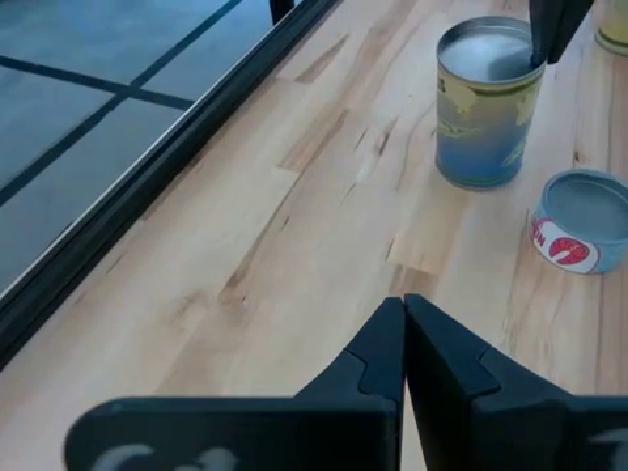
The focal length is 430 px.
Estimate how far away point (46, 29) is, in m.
2.253
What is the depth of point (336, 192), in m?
0.329
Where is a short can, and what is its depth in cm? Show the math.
Location: (590, 213)
Opposite edges: (564, 269), (611, 175)
Apparent size = √((611 − 564)² + (269 − 175)²) = 105 px
True size ≈ 7.1 cm
Distance = focal length × true size ÷ apparent size = 430 × 7.1 ÷ 105 = 29.1 cm
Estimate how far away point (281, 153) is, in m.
0.359
